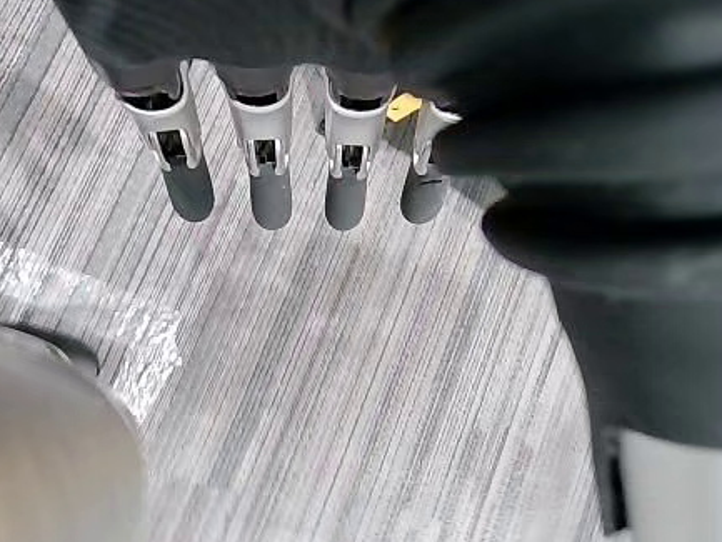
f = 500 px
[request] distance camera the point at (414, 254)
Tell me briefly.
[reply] Around 69.0 cm.
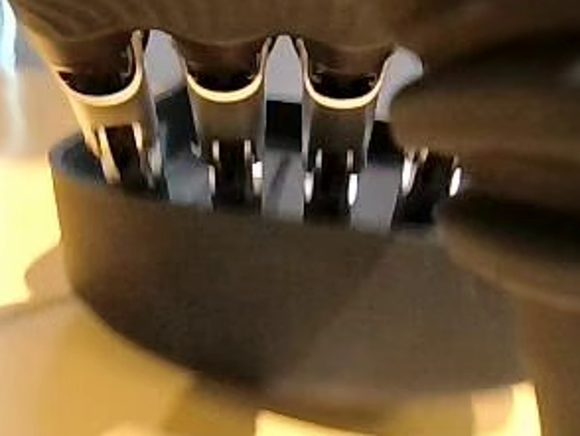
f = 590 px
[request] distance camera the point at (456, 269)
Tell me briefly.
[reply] Around 11.9 cm.
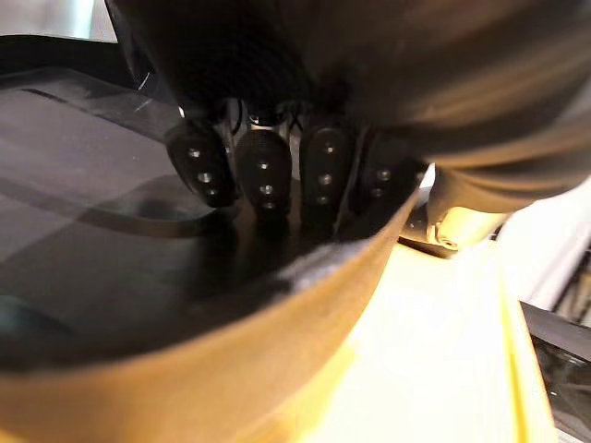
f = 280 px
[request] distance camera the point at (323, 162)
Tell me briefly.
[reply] Around 8.6 cm.
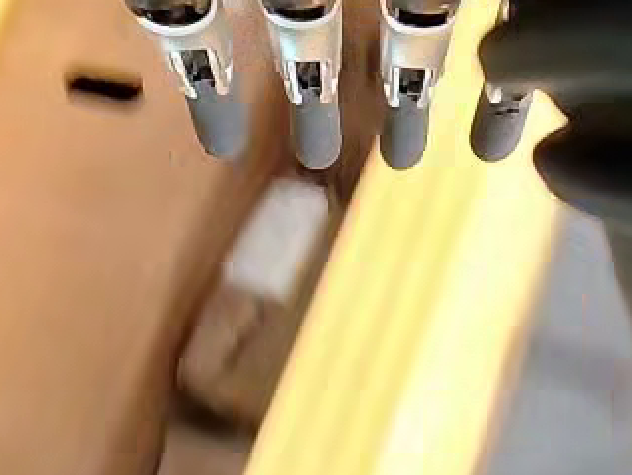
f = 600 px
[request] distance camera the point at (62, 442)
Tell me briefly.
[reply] Around 40.3 cm.
